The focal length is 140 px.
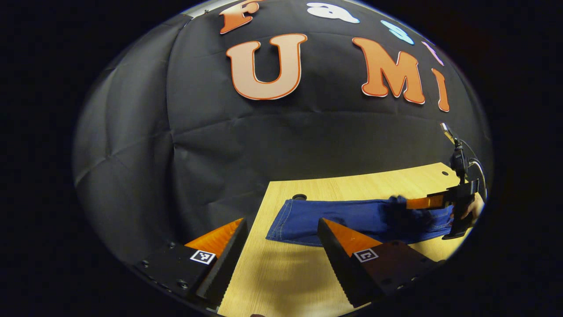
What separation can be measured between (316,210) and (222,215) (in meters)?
0.450

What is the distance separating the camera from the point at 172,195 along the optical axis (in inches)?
18.88

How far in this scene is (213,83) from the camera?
43.6 centimetres

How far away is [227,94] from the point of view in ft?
1.515

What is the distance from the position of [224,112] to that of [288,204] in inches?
18.60

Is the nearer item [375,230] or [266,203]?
[375,230]

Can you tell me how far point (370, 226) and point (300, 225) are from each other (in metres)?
0.209

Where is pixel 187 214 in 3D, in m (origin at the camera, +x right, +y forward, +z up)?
(-0.449, 0.522, -0.285)

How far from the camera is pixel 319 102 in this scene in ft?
1.449

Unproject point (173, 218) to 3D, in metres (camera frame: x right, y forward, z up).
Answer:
(-0.480, 0.447, -0.287)

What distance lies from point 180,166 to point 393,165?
102.3 cm

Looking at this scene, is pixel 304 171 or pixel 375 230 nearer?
pixel 375 230

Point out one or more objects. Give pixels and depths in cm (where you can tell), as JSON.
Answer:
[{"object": "tabletop", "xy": [319, 189], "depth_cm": 56.0}, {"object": "wooden table", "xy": [281, 273]}]

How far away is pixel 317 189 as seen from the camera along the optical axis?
566 mm

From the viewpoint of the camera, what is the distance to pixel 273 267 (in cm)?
24.8

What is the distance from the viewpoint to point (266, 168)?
0.633 meters

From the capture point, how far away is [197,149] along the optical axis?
1.780 feet

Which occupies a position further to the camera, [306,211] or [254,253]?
[306,211]
